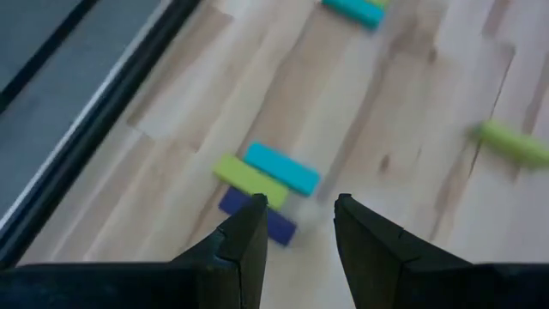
Q1. Which edge of the yellow-green block at [233, 171], right or left as the camera sees it, should a person grab to hold it at the end farthest from the gripper?
(A) left
(B) right
A1. (A) left

Q2. After applying np.flipud to the image, which would appear higher, the purple block at [280, 227] or the yellow-green block at [233, 171]?
(A) the purple block
(B) the yellow-green block
A2. (A) the purple block

